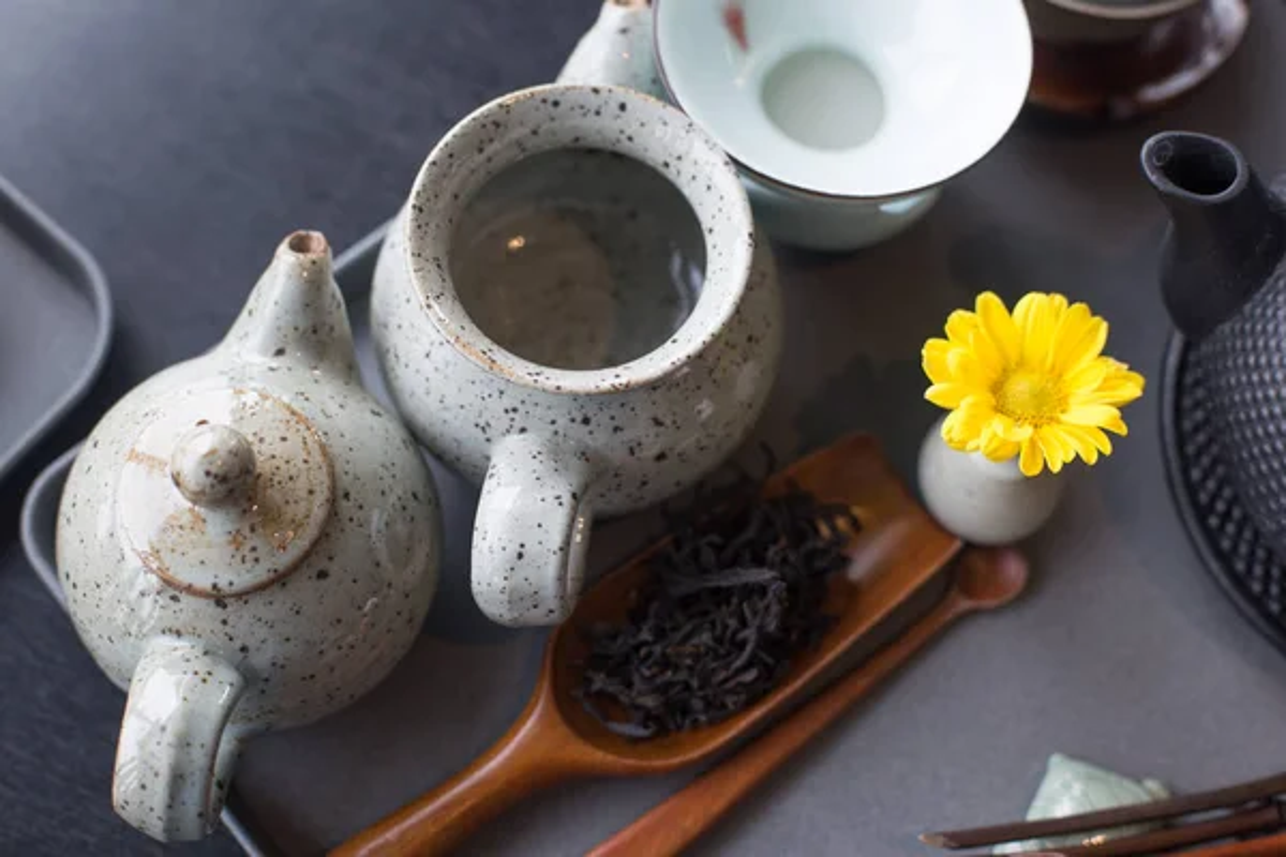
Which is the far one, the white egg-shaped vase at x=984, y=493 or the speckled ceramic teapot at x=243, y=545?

I think the white egg-shaped vase.

